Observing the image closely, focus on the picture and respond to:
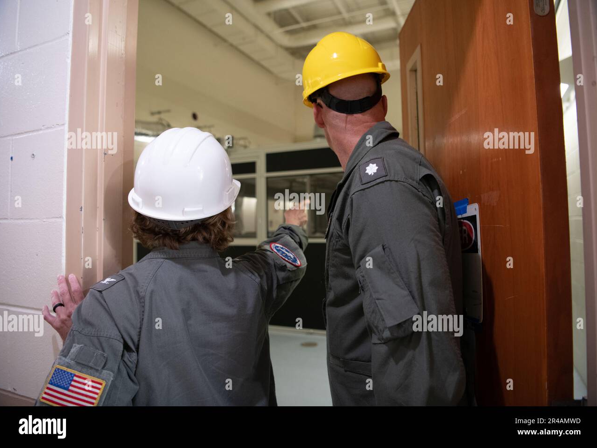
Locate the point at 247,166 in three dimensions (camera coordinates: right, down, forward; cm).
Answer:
(-57, -64, 400)

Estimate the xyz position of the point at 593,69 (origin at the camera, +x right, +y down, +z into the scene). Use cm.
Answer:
(59, -31, 71)

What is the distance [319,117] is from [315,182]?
266 centimetres

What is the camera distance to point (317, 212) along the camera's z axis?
3740 millimetres

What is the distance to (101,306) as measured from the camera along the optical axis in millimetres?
762

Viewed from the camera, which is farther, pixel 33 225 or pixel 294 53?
pixel 294 53

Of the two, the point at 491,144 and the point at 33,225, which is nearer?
the point at 491,144

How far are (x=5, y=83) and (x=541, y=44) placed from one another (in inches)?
60.1

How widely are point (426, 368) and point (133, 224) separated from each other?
759 mm

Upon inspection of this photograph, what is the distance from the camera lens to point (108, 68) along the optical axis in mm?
1046

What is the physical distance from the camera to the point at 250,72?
253 inches

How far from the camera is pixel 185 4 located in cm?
471

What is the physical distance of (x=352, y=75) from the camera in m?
0.99

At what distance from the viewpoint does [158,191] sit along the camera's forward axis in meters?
0.85

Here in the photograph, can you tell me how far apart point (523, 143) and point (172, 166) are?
31.0 inches

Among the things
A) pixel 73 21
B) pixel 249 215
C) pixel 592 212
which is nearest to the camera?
pixel 592 212

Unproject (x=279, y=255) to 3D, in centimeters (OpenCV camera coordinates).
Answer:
(-6, 9, 106)

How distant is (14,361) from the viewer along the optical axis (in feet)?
3.74

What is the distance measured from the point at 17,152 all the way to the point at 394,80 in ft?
22.6

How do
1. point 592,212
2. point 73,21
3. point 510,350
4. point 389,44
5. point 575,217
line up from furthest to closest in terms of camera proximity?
1. point 389,44
2. point 575,217
3. point 73,21
4. point 510,350
5. point 592,212

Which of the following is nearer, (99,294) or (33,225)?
(99,294)

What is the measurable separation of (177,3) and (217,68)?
1135 mm

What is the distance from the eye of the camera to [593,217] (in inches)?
27.7
